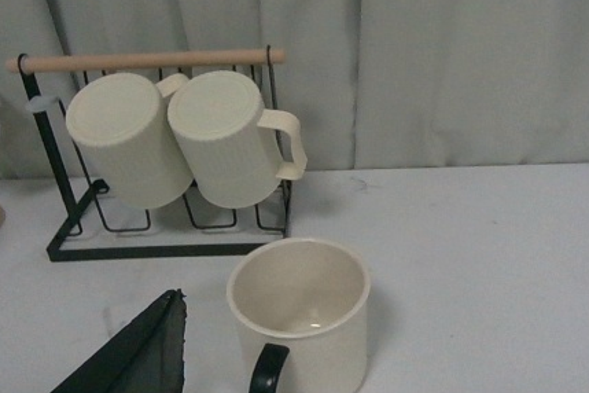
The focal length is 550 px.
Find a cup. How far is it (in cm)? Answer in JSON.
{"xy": [299, 293], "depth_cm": 42.6}
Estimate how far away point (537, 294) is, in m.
0.462
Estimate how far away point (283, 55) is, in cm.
47.3
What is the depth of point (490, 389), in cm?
38.3
